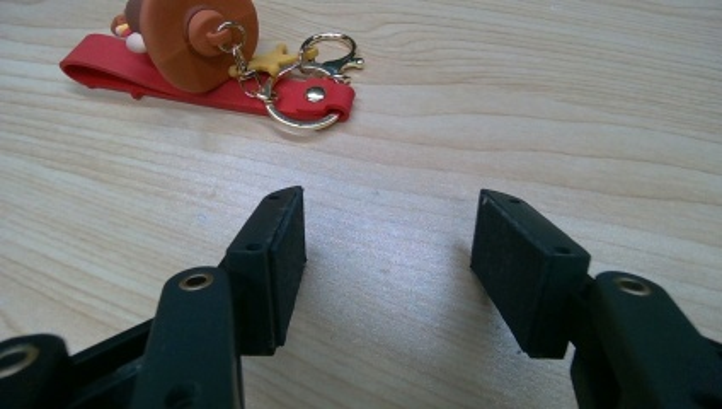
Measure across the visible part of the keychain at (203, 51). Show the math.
Actual size ~ 9.3 cm
Edge pixels: (114, 34), (348, 79)
Size in the image = sqrt((348 - 114)**2 + (79 - 34)**2) = 238 px
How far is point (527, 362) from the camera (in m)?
0.10
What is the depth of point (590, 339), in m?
0.07
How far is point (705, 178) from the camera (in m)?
0.12
